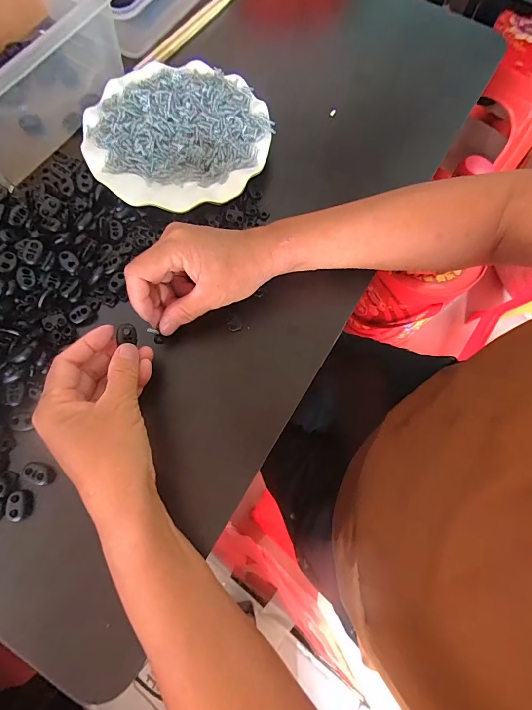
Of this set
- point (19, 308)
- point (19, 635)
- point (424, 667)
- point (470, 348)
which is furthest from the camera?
point (470, 348)

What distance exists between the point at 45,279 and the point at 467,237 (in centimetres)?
36.6

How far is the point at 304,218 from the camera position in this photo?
316 mm

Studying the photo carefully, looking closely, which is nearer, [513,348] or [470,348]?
[513,348]

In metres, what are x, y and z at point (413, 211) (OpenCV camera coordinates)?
(0.123, -0.119, 0.310)

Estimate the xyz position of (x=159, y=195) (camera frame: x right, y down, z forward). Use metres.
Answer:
(-0.105, -0.156, 0.364)

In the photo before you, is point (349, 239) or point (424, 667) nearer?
point (424, 667)

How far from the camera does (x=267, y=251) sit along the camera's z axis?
0.980 ft

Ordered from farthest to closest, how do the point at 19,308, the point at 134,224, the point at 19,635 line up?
1. the point at 134,224
2. the point at 19,308
3. the point at 19,635

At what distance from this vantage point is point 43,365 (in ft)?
1.019

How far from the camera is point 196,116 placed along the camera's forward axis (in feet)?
1.248

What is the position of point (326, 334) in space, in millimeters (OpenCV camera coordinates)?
(56, -19, 345)

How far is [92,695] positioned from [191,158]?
450 mm

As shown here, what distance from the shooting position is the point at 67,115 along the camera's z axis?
1.331 feet

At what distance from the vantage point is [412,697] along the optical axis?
19.7 centimetres

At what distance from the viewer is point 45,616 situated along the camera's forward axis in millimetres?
265

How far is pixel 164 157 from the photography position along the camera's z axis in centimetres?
38.0

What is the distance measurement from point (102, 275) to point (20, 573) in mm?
244

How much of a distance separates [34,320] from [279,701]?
1.080 feet

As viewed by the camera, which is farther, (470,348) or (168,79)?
(470,348)

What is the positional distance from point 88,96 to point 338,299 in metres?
0.361

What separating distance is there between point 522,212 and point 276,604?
561mm

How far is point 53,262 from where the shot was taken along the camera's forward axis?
33.0cm
